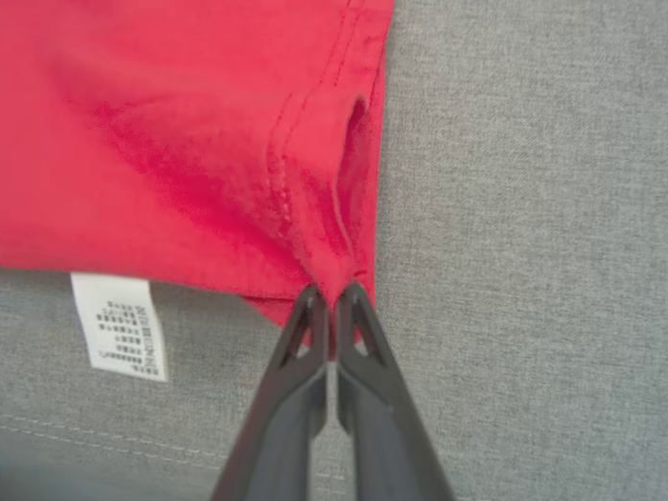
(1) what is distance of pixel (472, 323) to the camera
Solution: 6.5 inches
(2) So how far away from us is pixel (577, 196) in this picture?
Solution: 6.8 inches
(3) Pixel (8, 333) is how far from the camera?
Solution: 7.1 inches
